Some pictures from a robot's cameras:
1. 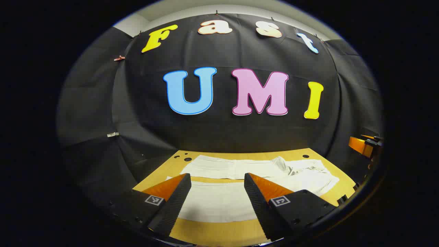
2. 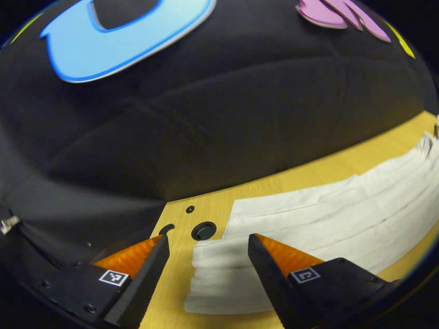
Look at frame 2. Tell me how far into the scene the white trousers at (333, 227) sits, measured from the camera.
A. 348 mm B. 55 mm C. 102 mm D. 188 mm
D
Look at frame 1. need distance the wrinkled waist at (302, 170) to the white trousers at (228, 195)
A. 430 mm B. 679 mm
A
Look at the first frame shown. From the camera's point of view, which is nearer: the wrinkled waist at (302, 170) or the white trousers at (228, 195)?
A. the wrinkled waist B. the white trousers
B
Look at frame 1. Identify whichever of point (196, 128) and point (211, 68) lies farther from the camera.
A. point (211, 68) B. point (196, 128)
B
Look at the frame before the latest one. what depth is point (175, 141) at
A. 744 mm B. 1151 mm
A
